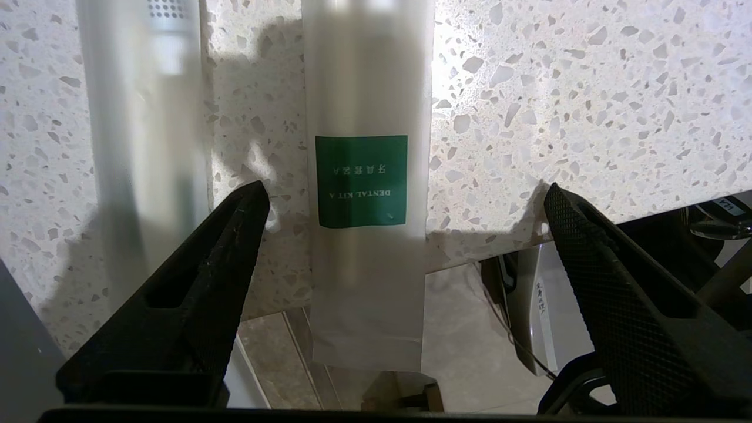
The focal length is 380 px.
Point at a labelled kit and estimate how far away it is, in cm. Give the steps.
Position in the image: (364, 181)
Edges: (309, 185), (427, 185)
Size in the image = 427 - 309 = 118 px
Physical size: about 3.6 cm
Depth = focal length * physical size / size in the image = 380 * 3.6 / 118 = 11.6 cm
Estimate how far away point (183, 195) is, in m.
0.12
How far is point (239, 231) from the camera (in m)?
0.10
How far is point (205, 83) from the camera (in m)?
0.12
